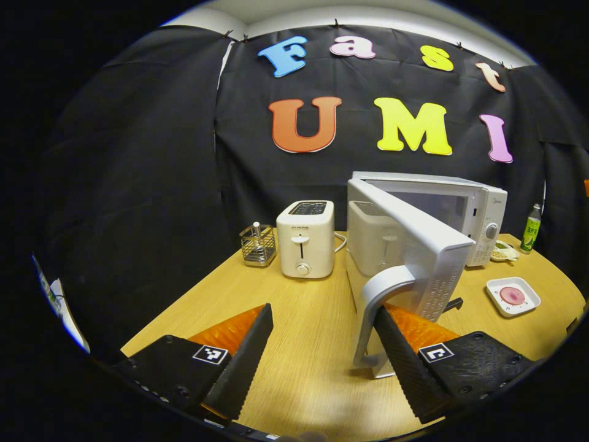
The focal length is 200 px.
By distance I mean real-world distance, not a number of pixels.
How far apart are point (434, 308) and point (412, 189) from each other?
319 millimetres

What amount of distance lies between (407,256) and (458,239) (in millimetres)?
41

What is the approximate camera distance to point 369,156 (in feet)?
2.270

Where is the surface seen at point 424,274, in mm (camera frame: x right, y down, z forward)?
(78, 38, 96)

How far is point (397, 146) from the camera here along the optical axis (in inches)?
25.82

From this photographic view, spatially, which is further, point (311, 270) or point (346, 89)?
point (346, 89)

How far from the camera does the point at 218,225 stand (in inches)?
32.59

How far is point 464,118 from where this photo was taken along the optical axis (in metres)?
0.509

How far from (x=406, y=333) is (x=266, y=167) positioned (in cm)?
77.5

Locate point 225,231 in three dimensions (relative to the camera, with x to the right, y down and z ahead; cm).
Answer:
(-31.8, 5.4, 85.9)

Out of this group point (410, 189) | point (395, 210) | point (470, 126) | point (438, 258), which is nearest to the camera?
point (438, 258)

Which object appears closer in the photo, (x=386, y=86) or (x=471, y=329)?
(x=471, y=329)

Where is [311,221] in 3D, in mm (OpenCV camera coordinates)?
(34, 2, 384)

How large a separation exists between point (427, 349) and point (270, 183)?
77.9 centimetres

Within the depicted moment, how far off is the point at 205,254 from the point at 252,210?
300mm

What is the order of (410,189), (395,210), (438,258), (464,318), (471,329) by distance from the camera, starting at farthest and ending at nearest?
(410,189) > (464,318) > (471,329) > (395,210) > (438,258)

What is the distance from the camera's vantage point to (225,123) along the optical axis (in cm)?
73.6

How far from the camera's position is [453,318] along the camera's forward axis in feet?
0.714

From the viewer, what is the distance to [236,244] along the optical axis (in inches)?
35.21

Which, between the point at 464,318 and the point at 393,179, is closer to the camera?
the point at 464,318

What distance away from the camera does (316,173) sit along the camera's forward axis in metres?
0.743

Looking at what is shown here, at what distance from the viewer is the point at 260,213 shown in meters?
0.828

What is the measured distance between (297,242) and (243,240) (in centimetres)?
16.4
